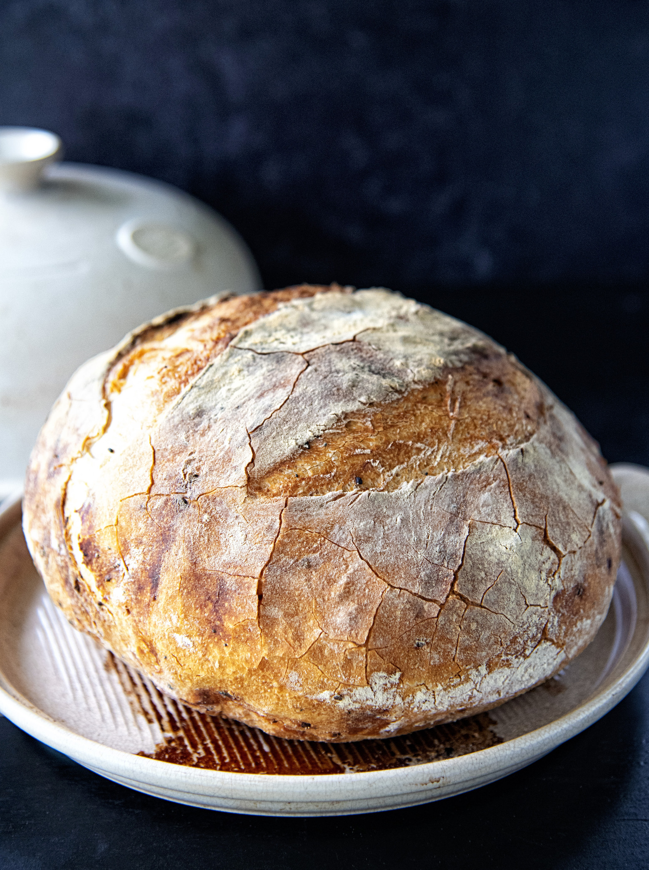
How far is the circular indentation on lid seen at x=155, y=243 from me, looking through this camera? 61.6 cm
